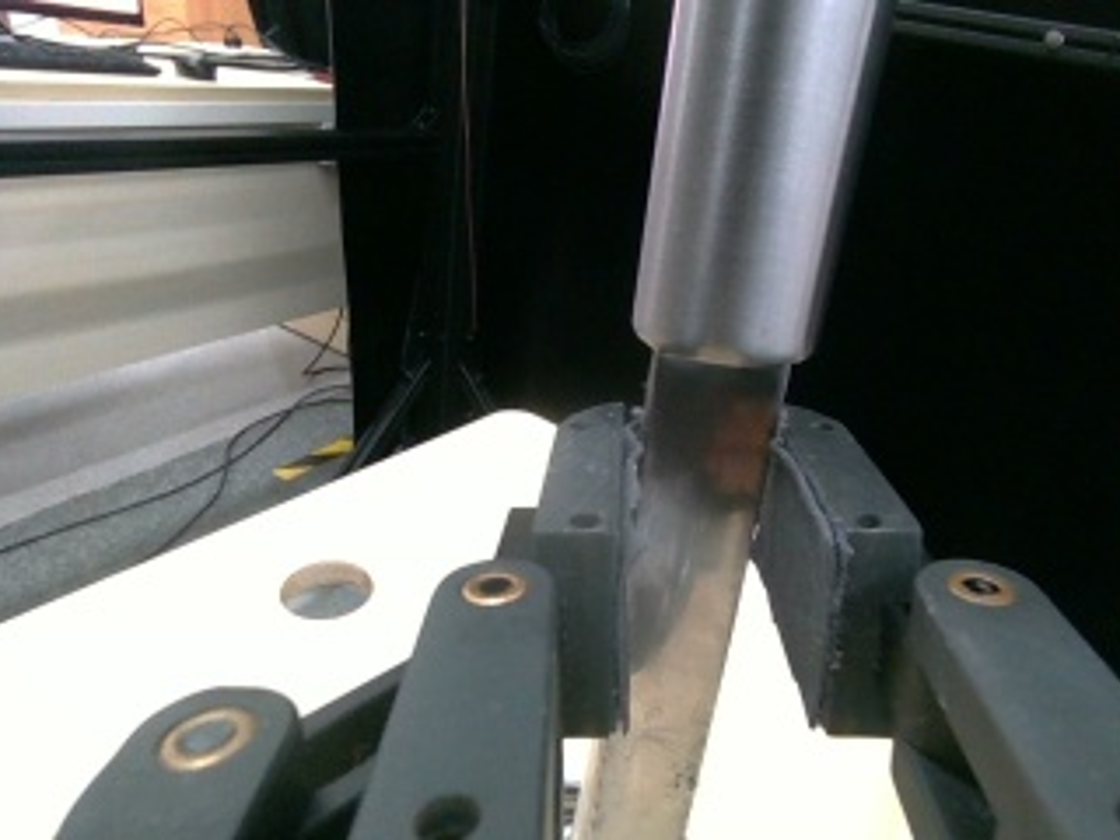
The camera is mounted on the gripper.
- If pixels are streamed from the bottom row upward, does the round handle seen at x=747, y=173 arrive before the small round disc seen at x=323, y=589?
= no
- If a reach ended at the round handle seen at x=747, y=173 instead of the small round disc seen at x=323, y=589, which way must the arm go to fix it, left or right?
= left
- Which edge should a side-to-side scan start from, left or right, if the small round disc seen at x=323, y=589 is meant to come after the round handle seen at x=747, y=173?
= right
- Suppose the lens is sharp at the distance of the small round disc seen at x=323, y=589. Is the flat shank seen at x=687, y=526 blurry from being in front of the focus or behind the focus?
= in front of the focus
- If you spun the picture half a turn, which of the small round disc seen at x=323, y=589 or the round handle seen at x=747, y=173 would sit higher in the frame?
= the small round disc
